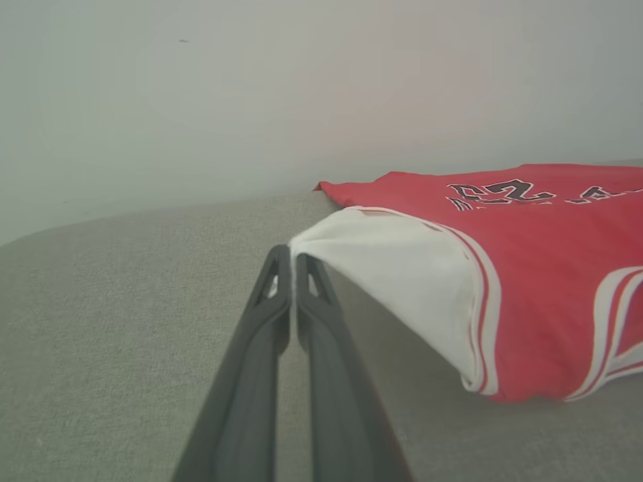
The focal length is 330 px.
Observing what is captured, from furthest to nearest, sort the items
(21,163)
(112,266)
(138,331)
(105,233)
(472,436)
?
1. (21,163)
2. (105,233)
3. (112,266)
4. (138,331)
5. (472,436)

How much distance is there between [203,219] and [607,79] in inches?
28.13

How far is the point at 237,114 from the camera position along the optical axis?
509 millimetres

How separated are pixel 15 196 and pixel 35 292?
372mm

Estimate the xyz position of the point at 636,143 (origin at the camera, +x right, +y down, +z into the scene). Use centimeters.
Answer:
(64.1, -19.8, 65.9)

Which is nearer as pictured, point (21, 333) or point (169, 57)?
point (21, 333)

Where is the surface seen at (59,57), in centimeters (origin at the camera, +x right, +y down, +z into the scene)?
(-36.4, -25.5, 41.8)

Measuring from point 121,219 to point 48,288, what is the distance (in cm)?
12.8

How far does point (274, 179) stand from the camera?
589mm

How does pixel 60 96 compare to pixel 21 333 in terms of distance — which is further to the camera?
pixel 60 96

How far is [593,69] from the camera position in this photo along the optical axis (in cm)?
55.0

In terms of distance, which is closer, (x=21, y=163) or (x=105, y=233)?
(x=105, y=233)

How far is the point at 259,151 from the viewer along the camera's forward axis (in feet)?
1.81

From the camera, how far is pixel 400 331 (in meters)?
0.25

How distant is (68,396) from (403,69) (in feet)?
1.84

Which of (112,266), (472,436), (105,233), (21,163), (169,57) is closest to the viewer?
(472,436)

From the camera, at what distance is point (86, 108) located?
46.6 cm

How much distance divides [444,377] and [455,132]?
48.9 centimetres

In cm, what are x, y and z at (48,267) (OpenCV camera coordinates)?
(-28.8, 2.8, 32.8)

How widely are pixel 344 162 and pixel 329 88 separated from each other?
13.1cm

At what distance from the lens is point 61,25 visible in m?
0.40

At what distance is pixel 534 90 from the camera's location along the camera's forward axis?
1.831 ft

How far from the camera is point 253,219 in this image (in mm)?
379
